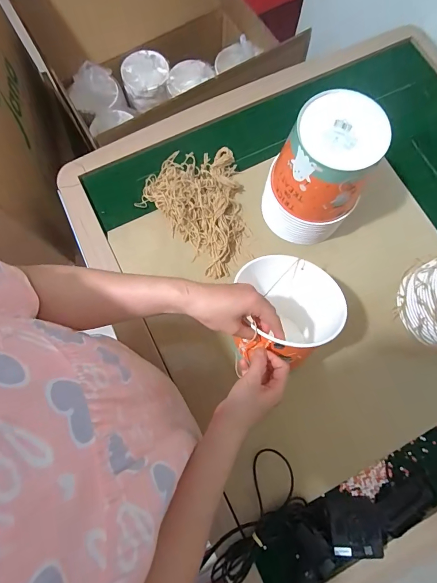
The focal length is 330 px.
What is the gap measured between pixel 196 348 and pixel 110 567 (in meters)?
0.63

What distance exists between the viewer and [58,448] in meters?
0.25

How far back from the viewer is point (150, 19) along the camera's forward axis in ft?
3.87

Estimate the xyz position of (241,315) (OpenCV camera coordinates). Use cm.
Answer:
(2.8, 3.0, 40.0)

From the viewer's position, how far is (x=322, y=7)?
1057 mm

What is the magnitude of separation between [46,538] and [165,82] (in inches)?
50.37

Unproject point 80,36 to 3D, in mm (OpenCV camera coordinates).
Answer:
(-507, -936, 1208)

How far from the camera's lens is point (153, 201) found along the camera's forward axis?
26.27 inches

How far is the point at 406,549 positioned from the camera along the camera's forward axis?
52.2 cm

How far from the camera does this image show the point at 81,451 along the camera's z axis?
0.855ft

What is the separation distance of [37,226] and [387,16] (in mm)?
1142

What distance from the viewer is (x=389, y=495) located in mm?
545

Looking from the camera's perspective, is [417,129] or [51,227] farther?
[51,227]

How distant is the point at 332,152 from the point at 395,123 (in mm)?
408

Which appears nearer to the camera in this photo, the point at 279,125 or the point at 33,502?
the point at 33,502

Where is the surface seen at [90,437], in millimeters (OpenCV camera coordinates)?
(-107, 122, 275)

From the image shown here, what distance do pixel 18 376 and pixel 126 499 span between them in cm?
13.0

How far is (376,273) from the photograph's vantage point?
64.7 cm

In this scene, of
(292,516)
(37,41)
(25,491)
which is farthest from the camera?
(37,41)

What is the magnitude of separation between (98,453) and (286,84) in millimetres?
814

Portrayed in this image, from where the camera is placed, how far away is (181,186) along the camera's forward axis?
64.9 centimetres

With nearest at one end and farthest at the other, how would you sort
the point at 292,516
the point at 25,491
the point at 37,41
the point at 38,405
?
the point at 25,491, the point at 38,405, the point at 292,516, the point at 37,41

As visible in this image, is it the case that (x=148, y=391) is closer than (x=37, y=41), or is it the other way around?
(x=148, y=391)
